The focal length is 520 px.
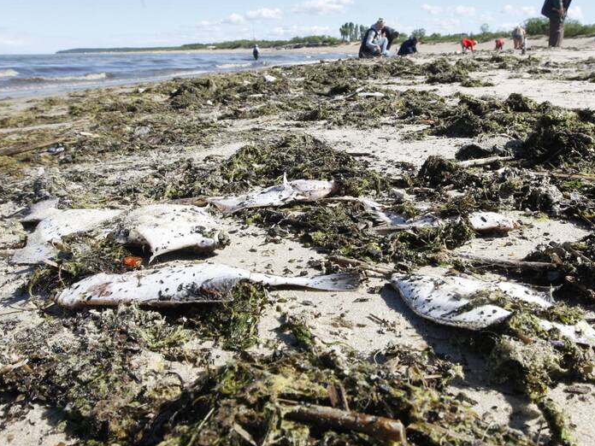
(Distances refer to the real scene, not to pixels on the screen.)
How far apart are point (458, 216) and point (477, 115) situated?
414cm

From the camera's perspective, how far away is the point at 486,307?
2881 mm

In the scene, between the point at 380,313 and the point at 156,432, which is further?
the point at 380,313

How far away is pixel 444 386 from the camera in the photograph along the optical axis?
2522 mm

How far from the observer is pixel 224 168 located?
639 cm

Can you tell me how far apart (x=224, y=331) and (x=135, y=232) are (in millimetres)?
1463

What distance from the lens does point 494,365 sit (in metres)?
2.58

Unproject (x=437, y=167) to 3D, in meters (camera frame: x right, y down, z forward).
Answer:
(1.50, -0.59, 5.46)

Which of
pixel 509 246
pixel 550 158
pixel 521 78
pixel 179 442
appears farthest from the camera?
pixel 521 78

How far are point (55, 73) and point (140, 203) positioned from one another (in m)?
27.4

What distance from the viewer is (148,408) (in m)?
2.56

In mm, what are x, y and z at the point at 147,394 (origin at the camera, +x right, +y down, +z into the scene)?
(-747, 860, 2721)

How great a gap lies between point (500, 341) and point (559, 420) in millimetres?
471

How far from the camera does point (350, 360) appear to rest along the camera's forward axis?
2681 millimetres

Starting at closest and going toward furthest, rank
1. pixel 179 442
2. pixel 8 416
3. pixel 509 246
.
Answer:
1. pixel 179 442
2. pixel 8 416
3. pixel 509 246

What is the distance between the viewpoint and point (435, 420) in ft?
7.26

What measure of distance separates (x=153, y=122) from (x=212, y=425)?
905 centimetres

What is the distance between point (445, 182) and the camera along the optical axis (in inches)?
209

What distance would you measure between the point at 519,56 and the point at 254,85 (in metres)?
10.9

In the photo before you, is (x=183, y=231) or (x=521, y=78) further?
(x=521, y=78)

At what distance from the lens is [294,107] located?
36.4 feet

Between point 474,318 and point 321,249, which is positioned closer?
point 474,318

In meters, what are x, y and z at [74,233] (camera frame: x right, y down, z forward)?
(-1.91, 0.09, 4.70)
